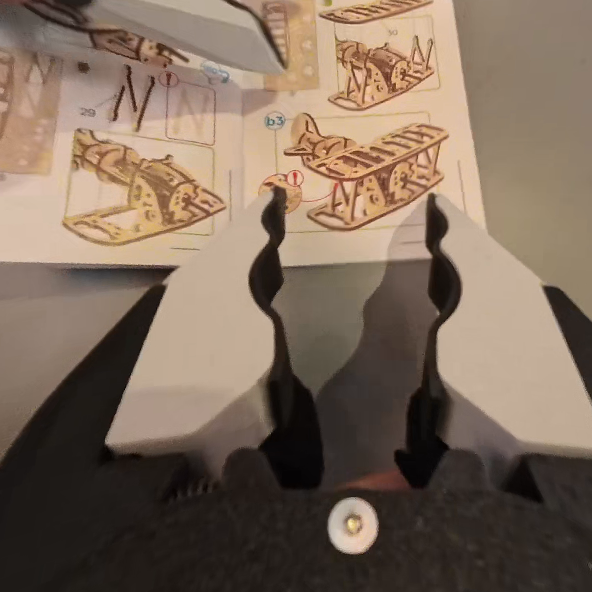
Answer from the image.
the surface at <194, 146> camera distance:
160 mm
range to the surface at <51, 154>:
162 mm
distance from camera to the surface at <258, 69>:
138 mm
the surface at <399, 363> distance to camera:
144 mm
